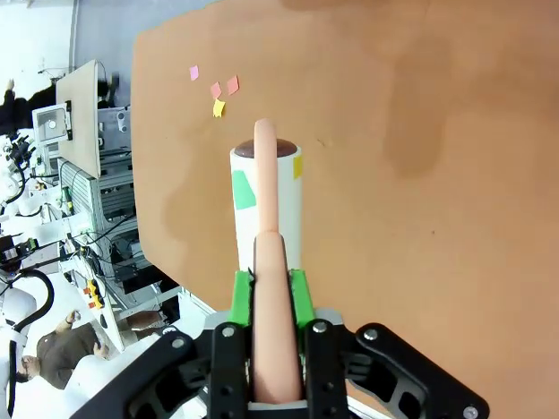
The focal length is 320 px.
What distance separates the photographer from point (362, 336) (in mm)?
103

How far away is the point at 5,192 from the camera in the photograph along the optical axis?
1.262m

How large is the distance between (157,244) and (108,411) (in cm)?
74.0

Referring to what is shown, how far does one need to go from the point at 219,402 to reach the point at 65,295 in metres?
3.474

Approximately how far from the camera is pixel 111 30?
2.800m

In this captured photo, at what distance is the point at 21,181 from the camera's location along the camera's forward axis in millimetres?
1343

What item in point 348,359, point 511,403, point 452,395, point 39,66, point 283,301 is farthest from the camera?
point 39,66

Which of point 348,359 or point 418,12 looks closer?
point 348,359

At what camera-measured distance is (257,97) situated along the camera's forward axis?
17.61 inches

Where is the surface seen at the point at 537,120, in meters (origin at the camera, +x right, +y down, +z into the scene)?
(0.236, -0.083, 0.222)

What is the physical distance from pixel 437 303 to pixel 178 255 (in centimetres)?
54.6

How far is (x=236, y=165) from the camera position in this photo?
18.0 cm

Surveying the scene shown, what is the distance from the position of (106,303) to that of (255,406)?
78.54 inches

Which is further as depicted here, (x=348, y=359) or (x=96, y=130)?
(x=96, y=130)

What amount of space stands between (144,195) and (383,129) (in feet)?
2.022

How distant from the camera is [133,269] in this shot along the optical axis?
6.060 ft

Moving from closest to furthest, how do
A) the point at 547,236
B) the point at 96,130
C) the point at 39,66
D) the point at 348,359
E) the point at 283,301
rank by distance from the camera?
1. the point at 348,359
2. the point at 283,301
3. the point at 547,236
4. the point at 96,130
5. the point at 39,66

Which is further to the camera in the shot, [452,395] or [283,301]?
[283,301]

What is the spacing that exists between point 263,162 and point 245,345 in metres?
0.091

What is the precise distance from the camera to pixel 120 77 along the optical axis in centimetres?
272.3

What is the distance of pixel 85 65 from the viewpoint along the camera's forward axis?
1387 millimetres

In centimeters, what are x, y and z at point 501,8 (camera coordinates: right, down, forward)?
(21.2, -19.4, 21.4)

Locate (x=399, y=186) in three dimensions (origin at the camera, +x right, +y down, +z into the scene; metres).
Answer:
(0.131, -0.025, 0.336)
